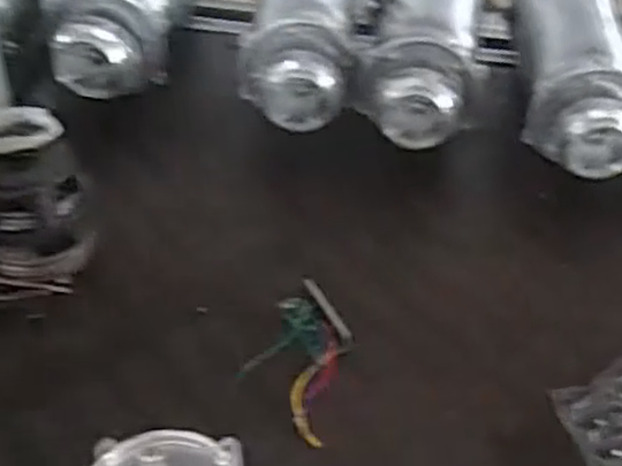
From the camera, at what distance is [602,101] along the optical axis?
35.87 inches

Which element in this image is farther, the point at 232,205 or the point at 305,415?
the point at 232,205

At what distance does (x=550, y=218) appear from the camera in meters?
0.975

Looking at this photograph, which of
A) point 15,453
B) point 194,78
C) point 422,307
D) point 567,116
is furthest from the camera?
point 194,78

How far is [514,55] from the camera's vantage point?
1.142 m

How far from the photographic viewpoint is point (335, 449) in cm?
71.0

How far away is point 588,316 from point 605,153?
0.193 meters

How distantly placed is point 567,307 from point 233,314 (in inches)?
14.50

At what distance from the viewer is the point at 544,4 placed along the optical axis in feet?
3.433

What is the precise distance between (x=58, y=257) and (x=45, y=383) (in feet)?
0.472

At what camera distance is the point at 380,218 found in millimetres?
926

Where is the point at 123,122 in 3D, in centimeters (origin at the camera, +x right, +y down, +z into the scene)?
(-23.9, -14.2, 104.2)

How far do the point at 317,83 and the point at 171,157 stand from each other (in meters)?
0.219

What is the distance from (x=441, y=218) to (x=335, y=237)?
12.3 cm

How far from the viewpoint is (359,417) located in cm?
72.4

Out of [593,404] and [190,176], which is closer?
[593,404]

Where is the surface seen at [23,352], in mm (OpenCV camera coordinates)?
(-253, 106, 724)

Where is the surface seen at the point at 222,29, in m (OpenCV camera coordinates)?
(-0.127, -0.297, 1.177)

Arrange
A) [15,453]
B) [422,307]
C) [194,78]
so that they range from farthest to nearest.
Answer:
[194,78] → [422,307] → [15,453]

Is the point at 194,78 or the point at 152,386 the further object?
the point at 194,78

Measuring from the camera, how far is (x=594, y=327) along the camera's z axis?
863 mm

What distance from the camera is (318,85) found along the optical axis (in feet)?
3.019

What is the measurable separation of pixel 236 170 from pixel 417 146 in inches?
8.96
